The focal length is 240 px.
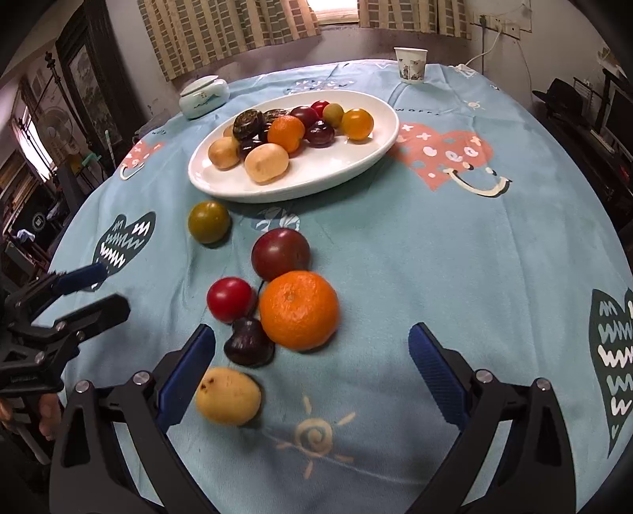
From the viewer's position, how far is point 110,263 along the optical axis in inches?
9.28

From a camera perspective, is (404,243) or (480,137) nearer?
(404,243)

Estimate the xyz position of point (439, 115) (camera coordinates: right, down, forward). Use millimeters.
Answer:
(187, -212, 278)

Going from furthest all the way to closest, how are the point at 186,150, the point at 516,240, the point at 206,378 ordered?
the point at 186,150
the point at 516,240
the point at 206,378

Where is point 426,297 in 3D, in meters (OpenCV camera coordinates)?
(0.075, 0.026, 0.147)

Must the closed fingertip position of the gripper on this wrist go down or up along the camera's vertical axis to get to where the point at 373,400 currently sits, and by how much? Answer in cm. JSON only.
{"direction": "down", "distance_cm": 4.4}

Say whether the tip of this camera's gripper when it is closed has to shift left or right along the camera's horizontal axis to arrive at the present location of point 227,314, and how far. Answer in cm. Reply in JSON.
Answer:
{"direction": "left", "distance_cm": 5.6}

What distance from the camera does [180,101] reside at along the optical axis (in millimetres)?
451

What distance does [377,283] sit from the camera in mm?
161

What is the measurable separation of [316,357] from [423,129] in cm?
29.3

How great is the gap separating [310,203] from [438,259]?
120 millimetres

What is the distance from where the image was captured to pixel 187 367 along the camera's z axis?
3.12 inches

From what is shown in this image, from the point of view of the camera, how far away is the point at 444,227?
0.175 metres

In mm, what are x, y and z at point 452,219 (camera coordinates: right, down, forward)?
(116, -33, 177)

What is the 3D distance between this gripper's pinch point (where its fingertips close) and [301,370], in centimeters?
3.3

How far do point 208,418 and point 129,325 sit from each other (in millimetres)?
141

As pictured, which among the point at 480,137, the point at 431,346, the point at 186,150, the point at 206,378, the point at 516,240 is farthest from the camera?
the point at 186,150

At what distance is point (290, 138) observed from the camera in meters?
0.236

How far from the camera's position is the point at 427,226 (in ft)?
0.587

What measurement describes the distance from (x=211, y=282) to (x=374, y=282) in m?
0.128

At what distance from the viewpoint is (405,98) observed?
1.083ft

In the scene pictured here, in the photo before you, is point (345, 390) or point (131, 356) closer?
point (345, 390)

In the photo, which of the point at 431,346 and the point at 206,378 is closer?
the point at 431,346

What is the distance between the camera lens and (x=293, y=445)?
109 millimetres

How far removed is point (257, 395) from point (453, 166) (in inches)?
10.56

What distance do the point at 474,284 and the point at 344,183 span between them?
0.481 ft

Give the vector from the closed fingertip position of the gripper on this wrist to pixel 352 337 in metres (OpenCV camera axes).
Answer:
(0.023, 0.012, 0.014)
